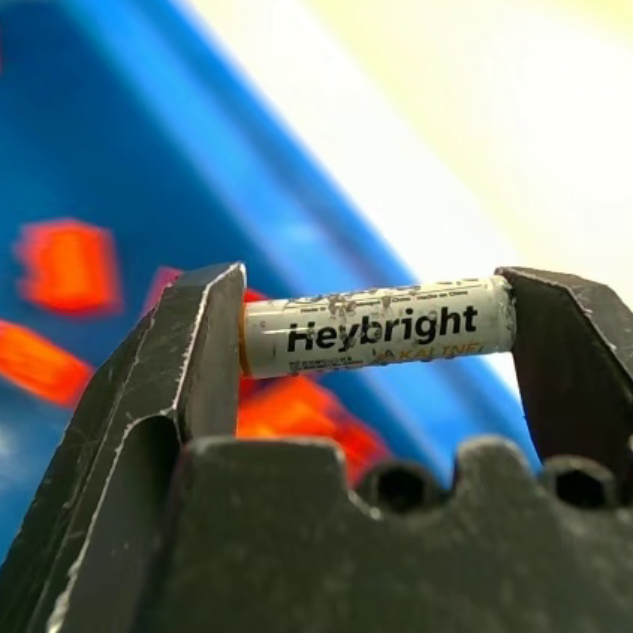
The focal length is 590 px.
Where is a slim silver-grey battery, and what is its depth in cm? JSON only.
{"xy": [374, 326], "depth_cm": 10.0}
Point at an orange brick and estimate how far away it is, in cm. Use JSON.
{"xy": [23, 356], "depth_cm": 19.7}
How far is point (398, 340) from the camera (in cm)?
10.1
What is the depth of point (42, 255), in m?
0.21
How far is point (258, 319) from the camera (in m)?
0.10
